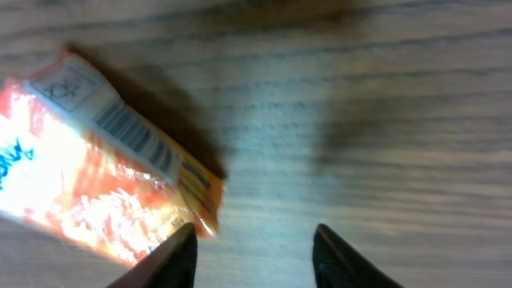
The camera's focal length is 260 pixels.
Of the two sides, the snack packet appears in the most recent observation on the left.
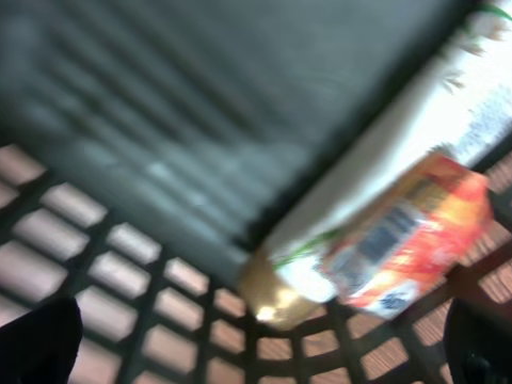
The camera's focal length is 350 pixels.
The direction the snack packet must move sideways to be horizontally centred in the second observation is left.
